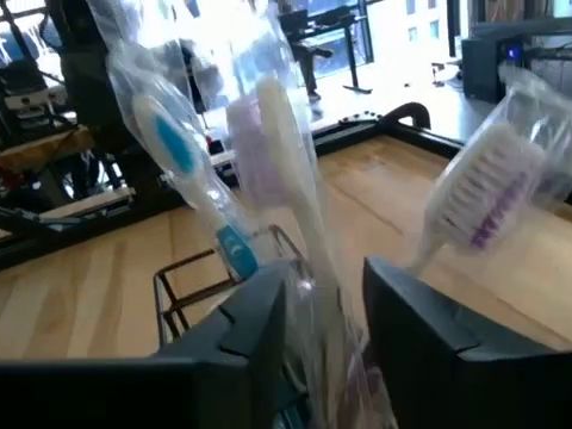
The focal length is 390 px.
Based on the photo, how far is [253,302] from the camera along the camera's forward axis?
7.6cm

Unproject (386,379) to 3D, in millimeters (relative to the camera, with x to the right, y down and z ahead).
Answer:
(23, 37, 88)

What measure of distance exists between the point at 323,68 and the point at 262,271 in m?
4.421

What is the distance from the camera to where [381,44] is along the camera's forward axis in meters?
4.418

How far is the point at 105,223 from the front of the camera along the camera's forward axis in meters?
0.522

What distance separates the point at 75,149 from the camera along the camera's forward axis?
1.380 metres

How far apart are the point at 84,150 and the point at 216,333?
153.5 cm

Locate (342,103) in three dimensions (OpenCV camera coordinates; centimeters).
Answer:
(52.0, -102.3, 353.8)

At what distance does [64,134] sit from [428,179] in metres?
1.370

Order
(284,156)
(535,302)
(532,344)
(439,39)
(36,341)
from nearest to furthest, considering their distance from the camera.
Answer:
(532,344), (284,156), (535,302), (36,341), (439,39)

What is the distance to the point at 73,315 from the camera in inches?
14.74

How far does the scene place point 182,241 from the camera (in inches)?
17.77

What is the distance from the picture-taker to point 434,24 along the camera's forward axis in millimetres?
4314

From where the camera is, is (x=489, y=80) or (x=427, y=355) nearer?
(x=427, y=355)

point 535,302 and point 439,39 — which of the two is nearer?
point 535,302

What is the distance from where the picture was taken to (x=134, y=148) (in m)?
0.507

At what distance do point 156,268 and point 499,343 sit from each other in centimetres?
39.3

